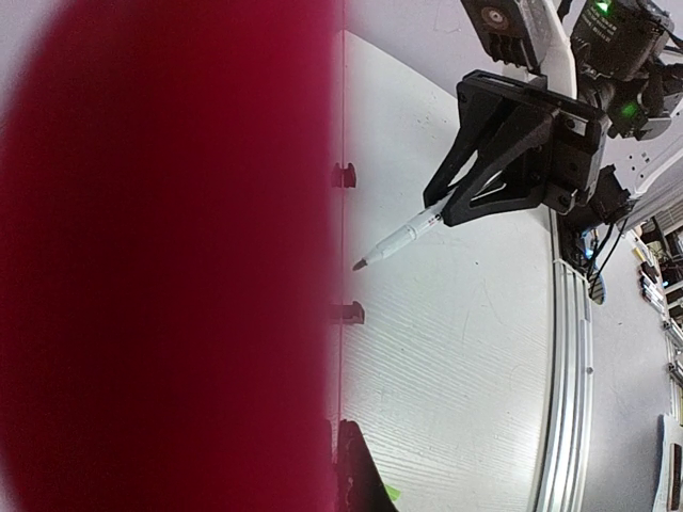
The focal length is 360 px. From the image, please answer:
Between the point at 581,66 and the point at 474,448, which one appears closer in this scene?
the point at 581,66

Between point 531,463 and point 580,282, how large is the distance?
32.3 centimetres

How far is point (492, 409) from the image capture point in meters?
0.348

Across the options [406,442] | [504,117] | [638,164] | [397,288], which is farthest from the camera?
[638,164]

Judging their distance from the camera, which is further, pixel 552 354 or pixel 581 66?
pixel 552 354

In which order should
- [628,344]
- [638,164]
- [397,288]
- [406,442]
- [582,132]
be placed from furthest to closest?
1. [628,344]
2. [638,164]
3. [397,288]
4. [406,442]
5. [582,132]

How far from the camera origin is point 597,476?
13.77 inches

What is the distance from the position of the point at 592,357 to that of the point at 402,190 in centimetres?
39.7

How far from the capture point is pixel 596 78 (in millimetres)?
189

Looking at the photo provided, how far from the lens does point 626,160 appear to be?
0.423 metres

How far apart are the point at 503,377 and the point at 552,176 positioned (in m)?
0.271

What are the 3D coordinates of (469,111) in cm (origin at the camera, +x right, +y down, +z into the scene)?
(7.9, -7.9, 18.9)

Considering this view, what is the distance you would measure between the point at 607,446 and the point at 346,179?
548mm

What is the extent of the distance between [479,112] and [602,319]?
53.5 centimetres

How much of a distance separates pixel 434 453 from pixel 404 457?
0.035m

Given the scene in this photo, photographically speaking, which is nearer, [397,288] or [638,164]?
[397,288]

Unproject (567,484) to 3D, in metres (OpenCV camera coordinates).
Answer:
(0.297, 0.297, 0.325)

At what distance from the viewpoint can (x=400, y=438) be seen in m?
0.296

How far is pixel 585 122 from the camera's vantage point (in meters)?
0.158

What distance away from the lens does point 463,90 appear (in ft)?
0.669

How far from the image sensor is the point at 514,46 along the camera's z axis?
0.144 meters

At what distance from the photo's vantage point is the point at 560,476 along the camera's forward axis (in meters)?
0.328

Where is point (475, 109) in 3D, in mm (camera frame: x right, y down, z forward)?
(82, -81, 188)
